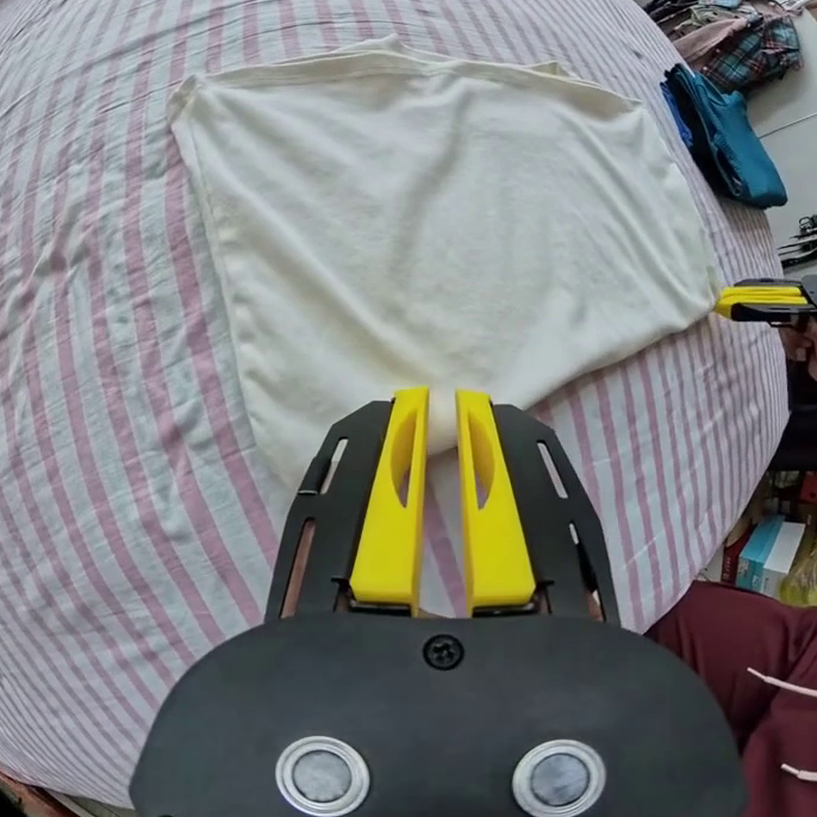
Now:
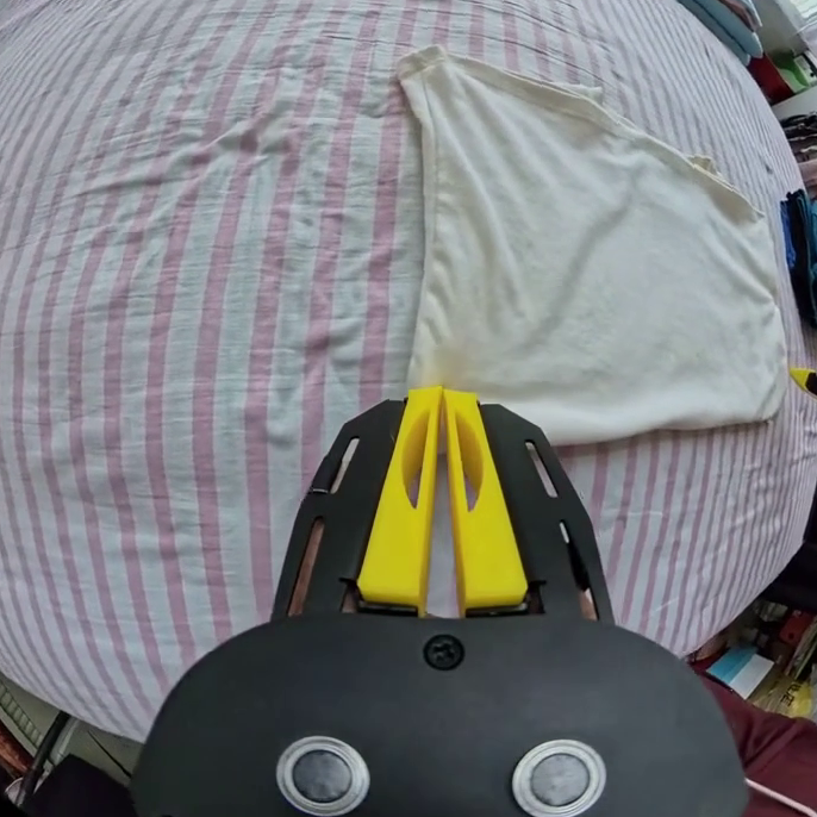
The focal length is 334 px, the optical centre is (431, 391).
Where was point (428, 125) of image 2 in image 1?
[194, 165]
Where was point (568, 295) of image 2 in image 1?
[407, 279]
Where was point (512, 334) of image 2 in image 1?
[350, 347]
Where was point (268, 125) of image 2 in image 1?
[68, 236]
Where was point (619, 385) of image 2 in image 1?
[500, 353]
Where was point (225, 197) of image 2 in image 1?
[55, 325]
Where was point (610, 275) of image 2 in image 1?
[456, 235]
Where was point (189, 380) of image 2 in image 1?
[91, 508]
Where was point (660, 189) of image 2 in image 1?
[496, 113]
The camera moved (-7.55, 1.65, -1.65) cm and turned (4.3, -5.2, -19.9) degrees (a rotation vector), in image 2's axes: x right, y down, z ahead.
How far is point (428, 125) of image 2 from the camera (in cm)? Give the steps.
In image 1: (194, 165)
Lens distortion: too large to triangulate
Depth by eye ≈ 19.6 cm
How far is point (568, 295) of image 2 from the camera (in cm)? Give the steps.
In image 1: (407, 279)
Lens distortion: too large to triangulate
Depth by eye ≈ 23.1 cm
